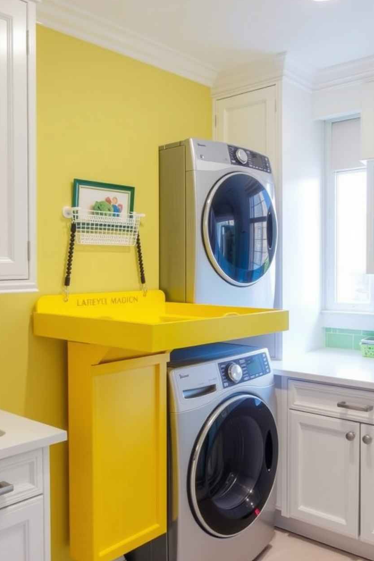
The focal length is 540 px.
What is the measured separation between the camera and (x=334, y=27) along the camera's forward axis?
2.41 meters

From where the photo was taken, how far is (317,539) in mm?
2576

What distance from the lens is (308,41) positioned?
2555mm

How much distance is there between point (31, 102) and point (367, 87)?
176 cm

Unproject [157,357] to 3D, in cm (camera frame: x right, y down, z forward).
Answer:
(-12, 30, 209)

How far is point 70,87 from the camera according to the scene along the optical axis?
224 cm

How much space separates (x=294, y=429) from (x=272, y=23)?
6.08 ft

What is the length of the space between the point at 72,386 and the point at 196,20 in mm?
1614

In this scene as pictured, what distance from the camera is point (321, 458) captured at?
98.1 inches

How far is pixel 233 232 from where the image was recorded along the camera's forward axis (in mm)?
2589

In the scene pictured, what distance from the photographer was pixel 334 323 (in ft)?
10.4

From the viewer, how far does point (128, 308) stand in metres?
2.43

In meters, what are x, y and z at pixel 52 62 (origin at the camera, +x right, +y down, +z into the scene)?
(-0.53, -0.86, 2.17)

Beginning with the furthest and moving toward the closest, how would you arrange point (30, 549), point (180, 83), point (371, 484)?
point (180, 83) → point (371, 484) → point (30, 549)

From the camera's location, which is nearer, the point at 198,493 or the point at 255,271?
the point at 198,493

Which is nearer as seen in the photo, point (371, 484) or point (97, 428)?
point (97, 428)

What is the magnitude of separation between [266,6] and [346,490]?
6.91 feet

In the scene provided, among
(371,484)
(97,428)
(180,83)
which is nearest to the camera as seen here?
(97,428)

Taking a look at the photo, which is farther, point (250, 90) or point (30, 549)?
point (250, 90)

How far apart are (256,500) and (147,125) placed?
5.91ft

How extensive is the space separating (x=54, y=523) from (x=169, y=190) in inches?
59.9

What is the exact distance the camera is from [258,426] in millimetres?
2427

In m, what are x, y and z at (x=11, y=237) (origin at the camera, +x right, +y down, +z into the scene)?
(-0.54, -0.13, 1.67)
